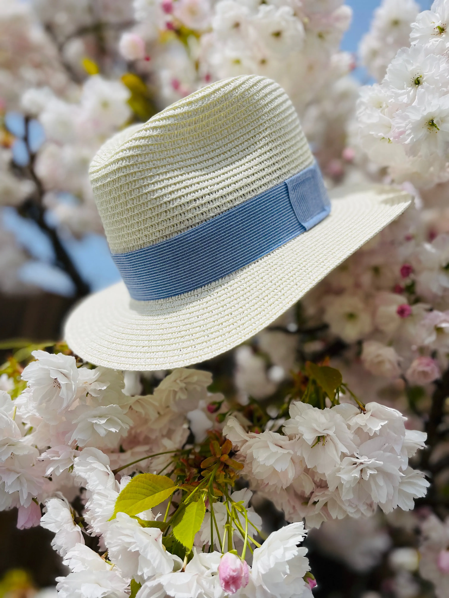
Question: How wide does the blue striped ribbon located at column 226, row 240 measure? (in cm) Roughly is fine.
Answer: 5 centimetres.

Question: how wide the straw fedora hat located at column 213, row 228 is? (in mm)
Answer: 262 millimetres.

